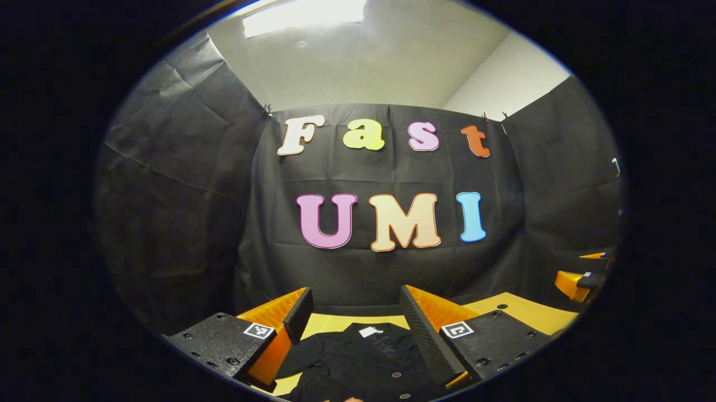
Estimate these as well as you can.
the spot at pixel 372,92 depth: 193.1 cm
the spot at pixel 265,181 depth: 93.4 cm
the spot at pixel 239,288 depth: 70.3 cm
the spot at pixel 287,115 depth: 102.0 cm
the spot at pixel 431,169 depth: 84.2 cm
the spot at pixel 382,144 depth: 90.2 cm
